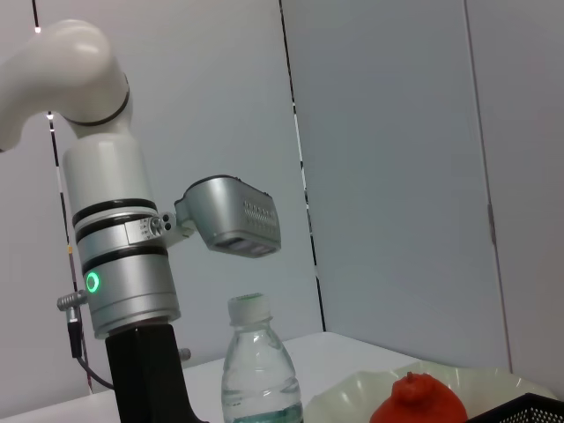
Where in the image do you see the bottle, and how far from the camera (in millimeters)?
(256, 369), 394 millimeters

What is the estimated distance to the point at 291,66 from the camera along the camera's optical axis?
96.9 centimetres

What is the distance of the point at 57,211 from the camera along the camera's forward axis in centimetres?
81.5

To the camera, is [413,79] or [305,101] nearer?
[413,79]

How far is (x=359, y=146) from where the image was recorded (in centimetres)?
82.2

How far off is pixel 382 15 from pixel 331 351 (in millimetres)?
511

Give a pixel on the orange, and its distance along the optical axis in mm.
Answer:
(418, 401), 467 mm

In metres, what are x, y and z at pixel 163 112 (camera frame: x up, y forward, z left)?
(0.166, 0.884, 0.205)

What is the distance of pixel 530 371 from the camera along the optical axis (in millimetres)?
607

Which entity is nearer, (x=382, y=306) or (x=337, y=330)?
(x=382, y=306)

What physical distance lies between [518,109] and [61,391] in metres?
0.734

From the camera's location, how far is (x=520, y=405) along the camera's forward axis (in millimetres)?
324

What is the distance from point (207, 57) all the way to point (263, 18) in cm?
13.0

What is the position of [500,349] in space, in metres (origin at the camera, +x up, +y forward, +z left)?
(-0.162, 0.639, -0.253)

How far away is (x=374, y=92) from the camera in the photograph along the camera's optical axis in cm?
77.9

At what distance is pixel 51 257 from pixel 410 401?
1.911 feet

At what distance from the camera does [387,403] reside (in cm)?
48.0

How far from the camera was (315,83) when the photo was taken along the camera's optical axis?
2.976 feet

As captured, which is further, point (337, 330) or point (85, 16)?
point (337, 330)
